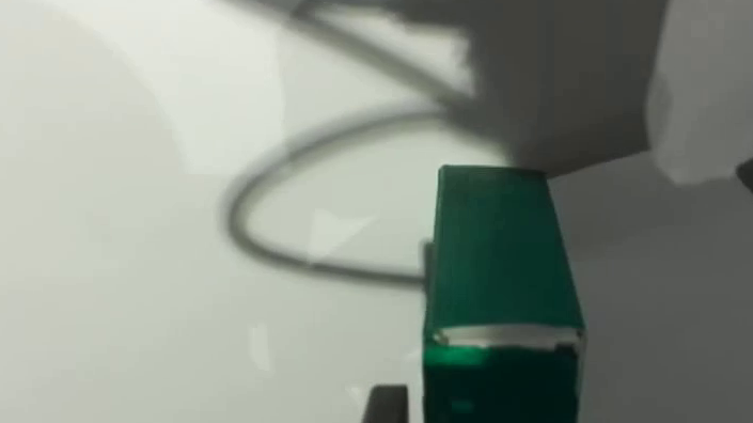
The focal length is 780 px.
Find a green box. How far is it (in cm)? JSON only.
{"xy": [502, 261], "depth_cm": 18.9}
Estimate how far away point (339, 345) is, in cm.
29.4
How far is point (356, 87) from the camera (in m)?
0.25
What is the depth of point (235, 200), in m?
0.27
